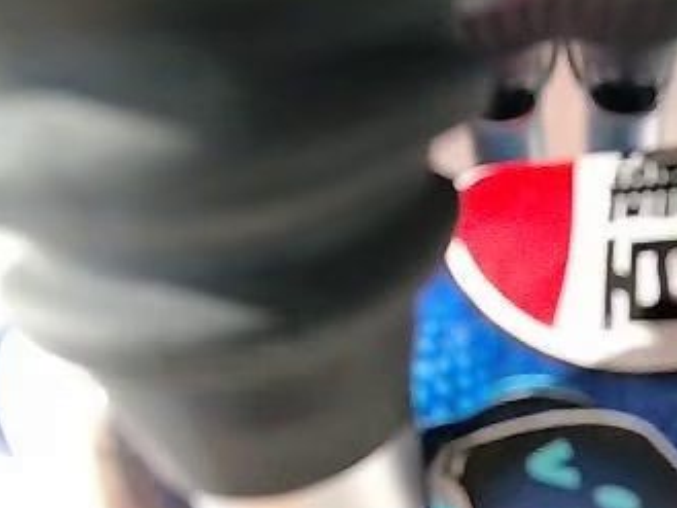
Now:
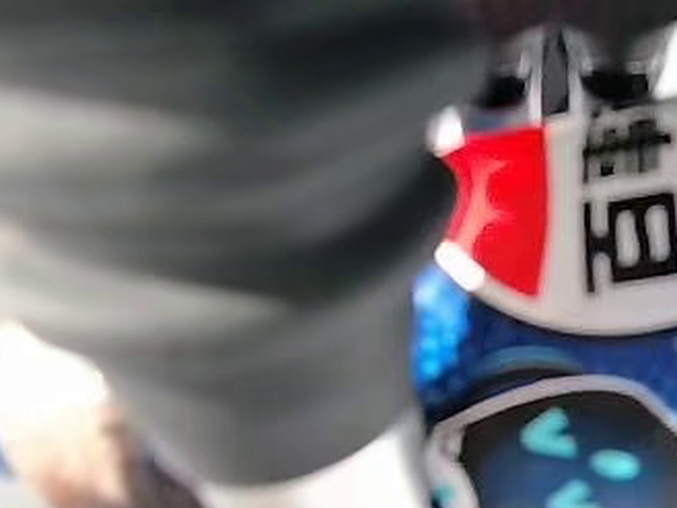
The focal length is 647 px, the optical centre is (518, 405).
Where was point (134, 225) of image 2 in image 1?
on the gripper
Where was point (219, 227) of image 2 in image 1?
on the gripper
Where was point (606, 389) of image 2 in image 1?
moved
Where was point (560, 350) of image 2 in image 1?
moved
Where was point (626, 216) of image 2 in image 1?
moved
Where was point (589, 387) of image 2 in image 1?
moved
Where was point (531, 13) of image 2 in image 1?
on the gripper
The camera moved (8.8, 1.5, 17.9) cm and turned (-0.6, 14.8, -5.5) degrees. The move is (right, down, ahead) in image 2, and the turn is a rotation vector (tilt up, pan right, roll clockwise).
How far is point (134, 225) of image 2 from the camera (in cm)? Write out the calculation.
In image 1: it moves with the camera, so can't triangulate
Depth by eye ≈ 4.2 cm
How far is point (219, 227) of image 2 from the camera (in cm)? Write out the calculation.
In image 1: it moves with the camera, so can't triangulate
Depth by eye ≈ 4.2 cm
